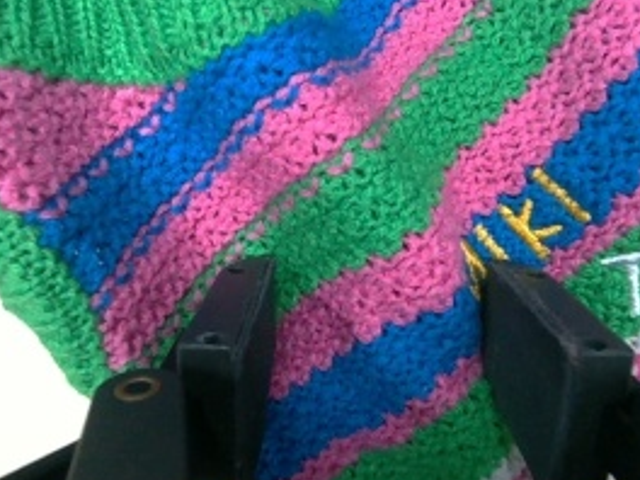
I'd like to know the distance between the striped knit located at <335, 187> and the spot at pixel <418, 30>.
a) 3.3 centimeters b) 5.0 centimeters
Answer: a
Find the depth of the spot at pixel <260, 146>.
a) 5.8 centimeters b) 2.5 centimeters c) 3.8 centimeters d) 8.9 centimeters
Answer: d
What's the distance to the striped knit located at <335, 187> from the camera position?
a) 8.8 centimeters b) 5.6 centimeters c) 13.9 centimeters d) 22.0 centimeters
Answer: a
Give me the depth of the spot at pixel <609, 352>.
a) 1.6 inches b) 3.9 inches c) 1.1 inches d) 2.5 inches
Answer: d
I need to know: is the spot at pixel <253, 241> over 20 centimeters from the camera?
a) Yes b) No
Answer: b
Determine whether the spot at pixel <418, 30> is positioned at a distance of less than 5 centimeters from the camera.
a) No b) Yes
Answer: a
